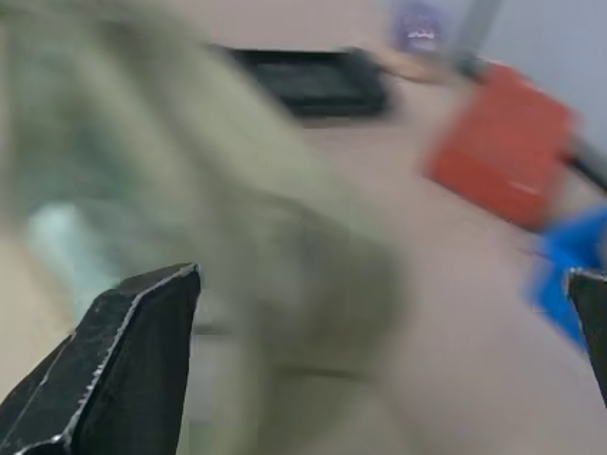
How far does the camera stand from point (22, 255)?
348 mm

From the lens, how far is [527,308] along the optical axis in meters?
0.42

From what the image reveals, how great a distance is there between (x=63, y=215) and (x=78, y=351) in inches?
9.58

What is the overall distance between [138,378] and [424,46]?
0.66m

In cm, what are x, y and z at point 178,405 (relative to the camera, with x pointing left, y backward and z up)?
(1.9, -8.6, -2.7)

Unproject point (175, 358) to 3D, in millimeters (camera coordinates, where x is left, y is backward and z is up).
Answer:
(19, -86, -20)

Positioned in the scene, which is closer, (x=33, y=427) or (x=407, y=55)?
(x=33, y=427)

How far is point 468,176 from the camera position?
49.8cm

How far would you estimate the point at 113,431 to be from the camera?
0.07m

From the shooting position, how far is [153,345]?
0.08m

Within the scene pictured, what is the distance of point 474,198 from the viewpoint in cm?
50.5

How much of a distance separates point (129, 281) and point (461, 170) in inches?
17.66

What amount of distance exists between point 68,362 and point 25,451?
1.2 centimetres

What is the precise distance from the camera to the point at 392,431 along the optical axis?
321mm

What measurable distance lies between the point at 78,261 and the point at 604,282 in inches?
10.05

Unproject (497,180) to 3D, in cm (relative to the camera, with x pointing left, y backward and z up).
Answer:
(-17.1, -48.7, 4.1)

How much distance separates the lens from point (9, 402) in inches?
2.51

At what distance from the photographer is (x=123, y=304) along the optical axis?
7.8 centimetres

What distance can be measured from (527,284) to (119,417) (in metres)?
0.43
